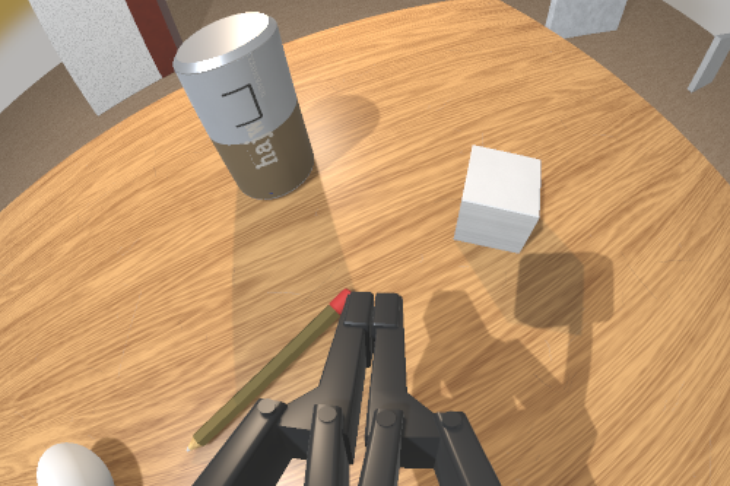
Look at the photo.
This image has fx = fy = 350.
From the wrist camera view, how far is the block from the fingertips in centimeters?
10.2 cm
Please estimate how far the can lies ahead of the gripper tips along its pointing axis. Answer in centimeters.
8.5 cm
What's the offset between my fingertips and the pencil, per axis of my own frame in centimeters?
Left: 6.5 cm, down: 6.7 cm, forward: 2.2 cm
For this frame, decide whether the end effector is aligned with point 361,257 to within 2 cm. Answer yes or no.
No
